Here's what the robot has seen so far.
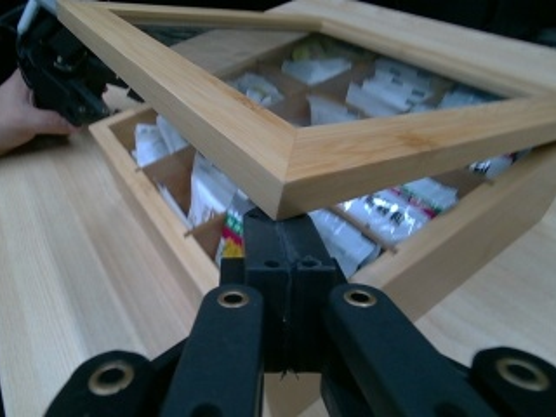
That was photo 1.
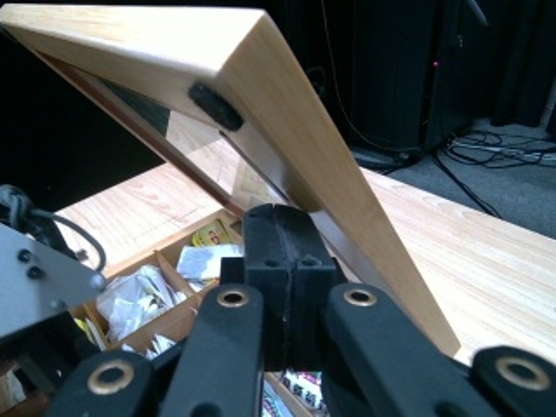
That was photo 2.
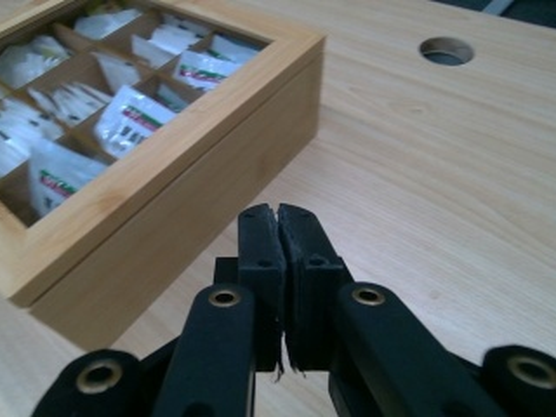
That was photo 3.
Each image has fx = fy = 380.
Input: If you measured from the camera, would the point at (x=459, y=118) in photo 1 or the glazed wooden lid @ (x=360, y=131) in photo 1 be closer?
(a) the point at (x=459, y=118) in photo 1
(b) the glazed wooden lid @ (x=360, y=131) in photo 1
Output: (b) the glazed wooden lid @ (x=360, y=131) in photo 1
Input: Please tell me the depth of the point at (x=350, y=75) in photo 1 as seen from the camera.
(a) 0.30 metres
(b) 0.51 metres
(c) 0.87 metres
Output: (a) 0.30 metres
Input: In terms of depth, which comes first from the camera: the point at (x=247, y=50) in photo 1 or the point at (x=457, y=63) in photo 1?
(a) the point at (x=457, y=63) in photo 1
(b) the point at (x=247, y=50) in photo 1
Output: (a) the point at (x=457, y=63) in photo 1
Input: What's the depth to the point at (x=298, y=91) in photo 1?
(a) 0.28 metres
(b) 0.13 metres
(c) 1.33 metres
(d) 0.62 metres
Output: (a) 0.28 metres
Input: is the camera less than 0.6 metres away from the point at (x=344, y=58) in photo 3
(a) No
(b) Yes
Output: (b) Yes
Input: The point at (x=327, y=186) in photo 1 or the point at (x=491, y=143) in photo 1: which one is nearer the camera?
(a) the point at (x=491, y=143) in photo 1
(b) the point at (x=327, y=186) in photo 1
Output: (b) the point at (x=327, y=186) in photo 1
